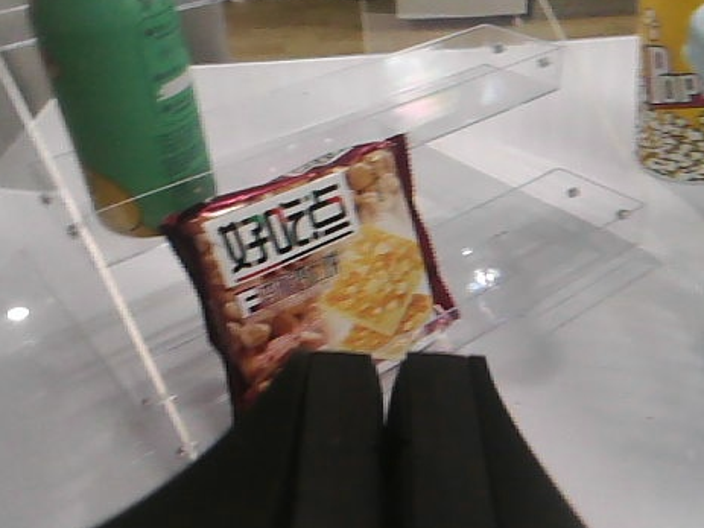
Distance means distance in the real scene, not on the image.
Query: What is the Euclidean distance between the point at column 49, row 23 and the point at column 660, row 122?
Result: 45.3 cm
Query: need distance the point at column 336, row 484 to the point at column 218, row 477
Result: 1.3 cm
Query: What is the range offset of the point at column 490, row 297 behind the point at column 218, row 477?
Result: 41.1 cm
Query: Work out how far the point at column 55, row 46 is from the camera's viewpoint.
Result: 33.5 cm
